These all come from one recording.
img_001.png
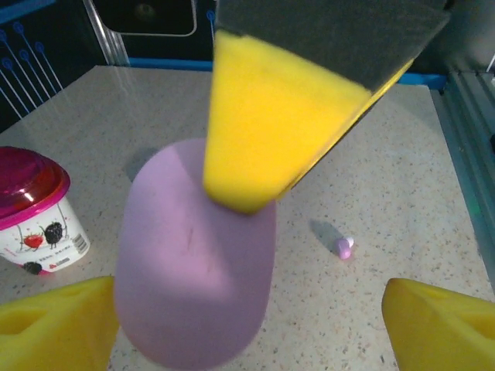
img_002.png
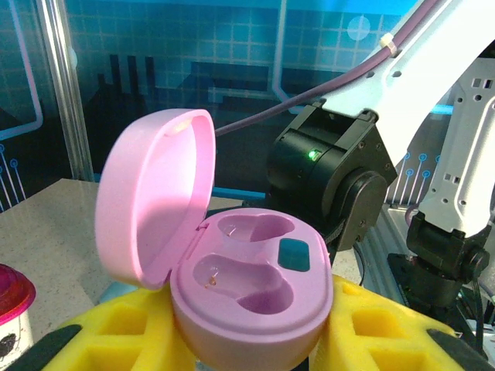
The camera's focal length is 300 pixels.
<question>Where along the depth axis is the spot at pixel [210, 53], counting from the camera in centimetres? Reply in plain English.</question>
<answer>That's 65.3 cm.</answer>
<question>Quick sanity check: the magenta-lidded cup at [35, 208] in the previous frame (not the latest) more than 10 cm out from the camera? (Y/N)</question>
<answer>Y</answer>
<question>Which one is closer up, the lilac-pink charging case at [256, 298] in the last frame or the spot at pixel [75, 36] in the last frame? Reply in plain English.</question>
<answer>Should be the lilac-pink charging case at [256, 298] in the last frame.</answer>
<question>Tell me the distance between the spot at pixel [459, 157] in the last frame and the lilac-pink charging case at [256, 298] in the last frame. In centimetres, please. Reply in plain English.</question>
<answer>Roughly 35.9 cm in a straight line.</answer>
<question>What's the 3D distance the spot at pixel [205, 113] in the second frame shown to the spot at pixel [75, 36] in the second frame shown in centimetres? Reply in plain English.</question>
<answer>Roughly 77.1 cm.</answer>
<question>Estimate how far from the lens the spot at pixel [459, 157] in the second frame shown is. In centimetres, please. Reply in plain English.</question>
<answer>It's about 33.6 cm away.</answer>
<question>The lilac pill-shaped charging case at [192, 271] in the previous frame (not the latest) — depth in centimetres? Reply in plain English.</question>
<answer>Approximately 7.3 cm.</answer>
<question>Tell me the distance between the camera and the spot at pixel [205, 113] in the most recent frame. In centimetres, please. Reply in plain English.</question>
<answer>Around 8.6 cm.</answer>
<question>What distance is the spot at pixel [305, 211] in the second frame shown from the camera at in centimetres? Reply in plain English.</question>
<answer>The spot at pixel [305, 211] in the second frame shown sits about 21.4 cm away.</answer>
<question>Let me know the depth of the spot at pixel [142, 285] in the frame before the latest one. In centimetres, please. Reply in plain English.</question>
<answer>It's about 7.3 cm away.</answer>
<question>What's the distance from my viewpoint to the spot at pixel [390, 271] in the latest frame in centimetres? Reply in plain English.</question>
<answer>About 51.0 cm from the camera.</answer>
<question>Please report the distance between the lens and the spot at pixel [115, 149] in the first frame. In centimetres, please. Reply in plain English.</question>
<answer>Estimated at 45.6 cm.</answer>
